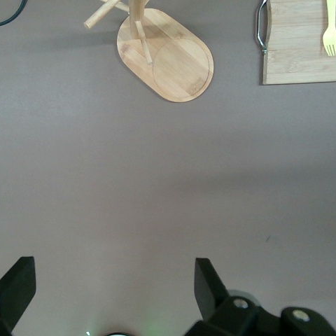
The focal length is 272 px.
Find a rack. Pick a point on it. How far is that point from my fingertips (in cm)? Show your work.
Where the fingertips would meet: at (114, 273), depth ≈ 16.4 cm
Rack: at (160, 50), depth ≈ 56.1 cm
Ahead = object depth − fingertip depth = 56.1 − 16.4 = 39.7 cm
Right of the fingertips ≈ 7.0 cm
Down from the fingertips ≈ -31.3 cm
Distance = √(ahead² + right² + down²) = √(39.7² + 7.0² + (-31.3)²) = 51.0 cm
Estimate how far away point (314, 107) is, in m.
0.589
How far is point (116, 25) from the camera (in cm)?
56.2
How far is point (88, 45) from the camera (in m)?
0.570
